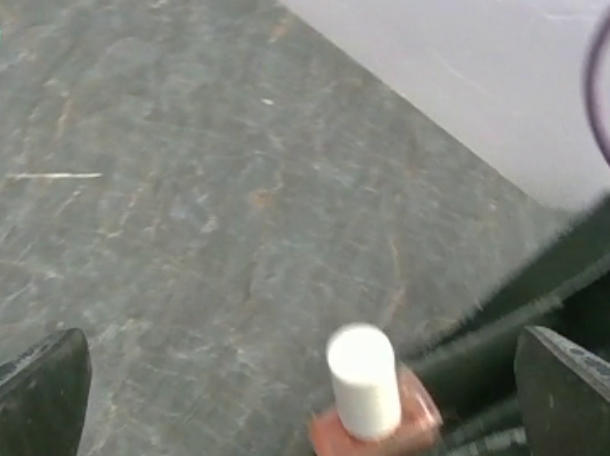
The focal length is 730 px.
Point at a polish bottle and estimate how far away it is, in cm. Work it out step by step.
Position in the image: (378, 428)
Edges: (311, 436), (410, 370)
Span in pixels = √((410 − 311)² + (436 − 370)²) = 119 px
Actual span ≈ 3.4 cm
Distance from the camera = focal length × actual span ÷ span in pixels = 730 × 3.4 ÷ 119 = 20.9 cm
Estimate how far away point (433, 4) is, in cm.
77.7
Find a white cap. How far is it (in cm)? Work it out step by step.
Position in the image: (358, 349)
Edges: (334, 388), (397, 376)
Span in pixels = √((397 − 334)² + (388 − 376)²) = 64 px
Actual span ≈ 1.6 cm
Distance from the camera = focal length × actual span ÷ span in pixels = 730 × 1.6 ÷ 64 = 18.2 cm
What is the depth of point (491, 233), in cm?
74.1
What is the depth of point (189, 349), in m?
0.526
